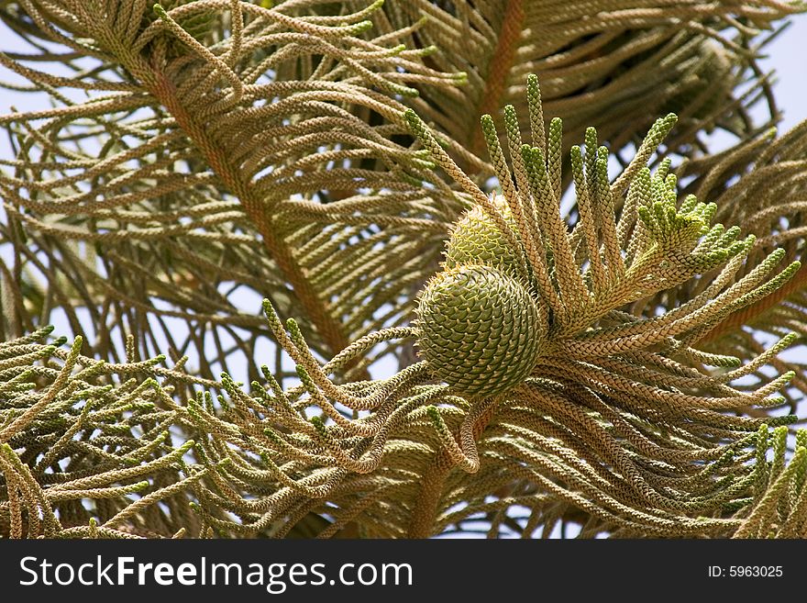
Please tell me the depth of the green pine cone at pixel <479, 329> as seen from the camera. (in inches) 52.9 in.
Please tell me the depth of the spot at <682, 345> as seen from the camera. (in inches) 57.4 in.
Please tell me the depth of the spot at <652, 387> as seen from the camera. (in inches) 55.5 in.
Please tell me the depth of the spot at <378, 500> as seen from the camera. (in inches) 64.5 in.
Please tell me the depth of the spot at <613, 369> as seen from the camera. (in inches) 56.2 in.
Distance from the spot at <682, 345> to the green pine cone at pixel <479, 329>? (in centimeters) 20.8 cm or so.
